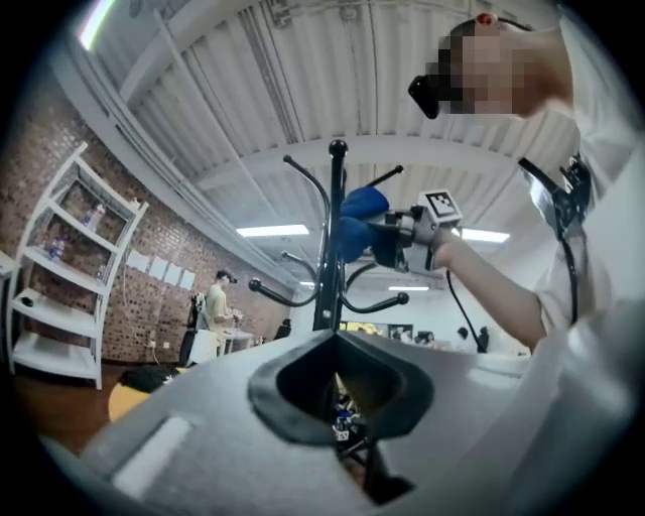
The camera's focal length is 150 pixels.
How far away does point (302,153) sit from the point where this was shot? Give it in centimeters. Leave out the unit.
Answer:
128
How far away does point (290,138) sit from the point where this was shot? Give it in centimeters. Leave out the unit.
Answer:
132
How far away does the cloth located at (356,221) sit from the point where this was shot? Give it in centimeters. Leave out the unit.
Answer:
23
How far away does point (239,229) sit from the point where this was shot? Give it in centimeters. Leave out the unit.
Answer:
203
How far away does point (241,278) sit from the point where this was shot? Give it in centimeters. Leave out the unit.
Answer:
317
